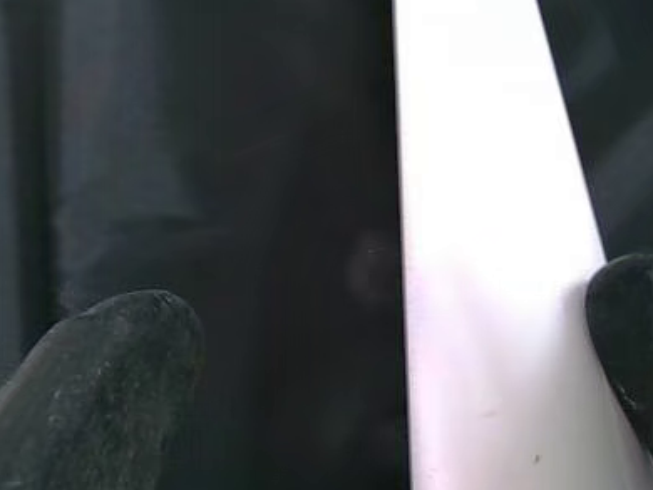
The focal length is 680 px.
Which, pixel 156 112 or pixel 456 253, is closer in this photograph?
pixel 456 253

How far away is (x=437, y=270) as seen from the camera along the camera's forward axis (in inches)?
4.10

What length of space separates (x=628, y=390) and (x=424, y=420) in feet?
0.09

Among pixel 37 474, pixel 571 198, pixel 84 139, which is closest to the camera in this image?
pixel 37 474

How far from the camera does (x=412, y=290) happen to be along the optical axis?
0.10 meters

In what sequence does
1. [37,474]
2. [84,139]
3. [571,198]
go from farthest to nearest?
[84,139] > [571,198] > [37,474]

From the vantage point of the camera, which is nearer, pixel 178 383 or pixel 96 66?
pixel 178 383

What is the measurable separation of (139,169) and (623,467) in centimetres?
11.9

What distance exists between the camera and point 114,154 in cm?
16.1

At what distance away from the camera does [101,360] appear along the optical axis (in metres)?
0.07

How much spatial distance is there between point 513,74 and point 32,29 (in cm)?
12.5

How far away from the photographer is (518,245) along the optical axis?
0.351ft

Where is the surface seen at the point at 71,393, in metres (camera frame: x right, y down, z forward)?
(-0.025, 0.014, 0.066)

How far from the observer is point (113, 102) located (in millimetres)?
167

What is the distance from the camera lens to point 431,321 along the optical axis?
100 millimetres

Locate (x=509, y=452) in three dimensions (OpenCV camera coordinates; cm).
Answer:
(2.5, 2.8, 9.1)

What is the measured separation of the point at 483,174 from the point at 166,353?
6.0 cm

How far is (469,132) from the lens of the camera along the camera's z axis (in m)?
0.12

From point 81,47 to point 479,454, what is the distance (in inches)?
5.53

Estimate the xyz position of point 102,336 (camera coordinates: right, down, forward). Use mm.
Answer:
(-25, 10, 76)

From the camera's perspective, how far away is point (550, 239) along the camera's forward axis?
0.11 m

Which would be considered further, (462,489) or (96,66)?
(96,66)
